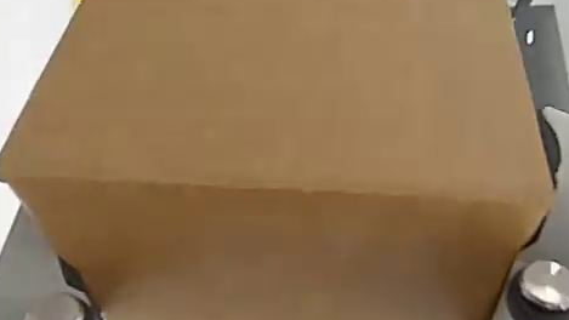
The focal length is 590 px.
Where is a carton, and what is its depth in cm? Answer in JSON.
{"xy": [278, 143], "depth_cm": 8.4}
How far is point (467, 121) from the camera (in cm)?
8.6
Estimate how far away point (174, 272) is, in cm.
9.6
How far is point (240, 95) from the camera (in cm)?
8.9
